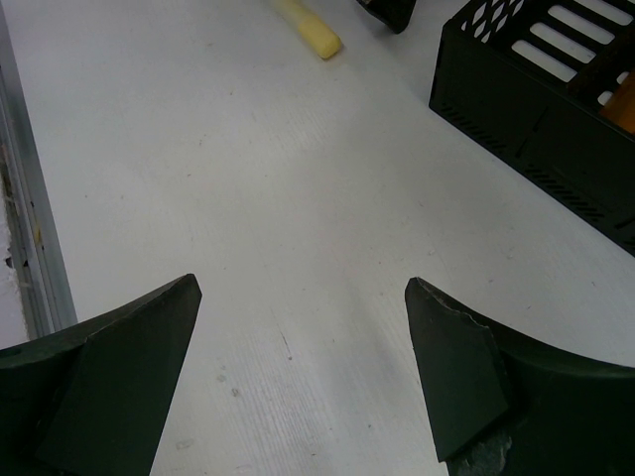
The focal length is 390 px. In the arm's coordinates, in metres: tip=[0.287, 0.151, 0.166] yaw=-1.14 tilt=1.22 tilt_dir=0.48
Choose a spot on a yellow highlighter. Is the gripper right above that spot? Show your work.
Yellow highlighter: pixel (310, 25)
Going straight down, the gripper lands at: (335, 330)
Gap right in the image ≈ -0.020 m
Gap up in the image ≈ 0.275 m
Image right, in the arm's axes = (cos(yaw), sin(yaw)) = (cos(-1.14), sin(-1.14)) = (0.418, -0.909)
Image up, in the arm's axes = (-sin(yaw), cos(yaw)) = (0.909, 0.418)
Move = gap right × image right + gap up × image up = -0.020 × (0.418, -0.909) + 0.275 × (0.909, 0.418) = (0.242, 0.133) m
New position = tip + move = (0.287, 0.151) + (0.242, 0.133) = (0.529, 0.284) m
Distance to move = √(0.242² + 0.133²) = 0.276 m
Lined up (within 0.02 m)? 0.276 ≥ 0.02, so no
